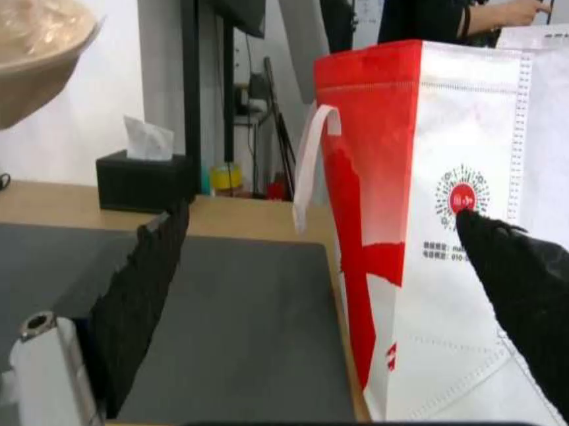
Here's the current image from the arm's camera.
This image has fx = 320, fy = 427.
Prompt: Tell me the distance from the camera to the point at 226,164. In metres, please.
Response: 1.171 meters

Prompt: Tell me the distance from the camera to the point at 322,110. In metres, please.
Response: 0.327 meters

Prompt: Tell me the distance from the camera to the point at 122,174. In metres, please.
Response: 0.772 meters

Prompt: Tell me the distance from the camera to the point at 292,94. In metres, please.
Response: 3.013 meters

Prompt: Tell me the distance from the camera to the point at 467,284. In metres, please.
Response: 0.273 meters

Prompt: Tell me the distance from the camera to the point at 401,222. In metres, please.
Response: 0.278 meters

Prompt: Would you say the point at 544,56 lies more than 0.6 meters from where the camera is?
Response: no

